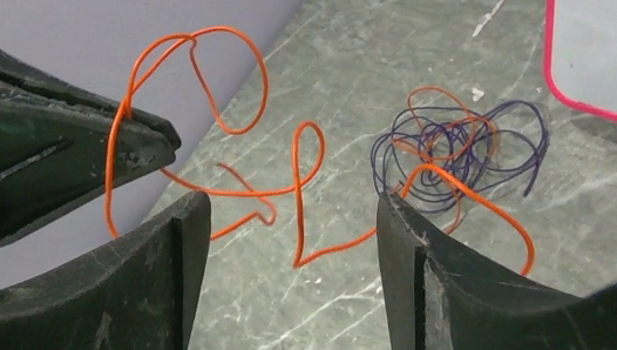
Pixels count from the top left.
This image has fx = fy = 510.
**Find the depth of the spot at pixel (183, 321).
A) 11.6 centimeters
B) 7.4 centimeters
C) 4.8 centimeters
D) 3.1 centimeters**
A) 11.6 centimeters

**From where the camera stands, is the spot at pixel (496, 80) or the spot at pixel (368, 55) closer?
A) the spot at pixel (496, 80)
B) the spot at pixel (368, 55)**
A) the spot at pixel (496, 80)

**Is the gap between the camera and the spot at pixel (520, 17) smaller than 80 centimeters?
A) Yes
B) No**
A) Yes

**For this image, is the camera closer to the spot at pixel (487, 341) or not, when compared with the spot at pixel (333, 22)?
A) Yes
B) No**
A) Yes

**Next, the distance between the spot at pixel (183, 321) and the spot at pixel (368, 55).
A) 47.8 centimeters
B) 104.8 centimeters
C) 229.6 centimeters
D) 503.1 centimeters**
A) 47.8 centimeters

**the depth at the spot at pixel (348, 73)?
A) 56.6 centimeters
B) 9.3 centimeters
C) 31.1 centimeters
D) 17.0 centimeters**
A) 56.6 centimeters

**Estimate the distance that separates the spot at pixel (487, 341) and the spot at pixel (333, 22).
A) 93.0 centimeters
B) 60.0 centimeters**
B) 60.0 centimeters

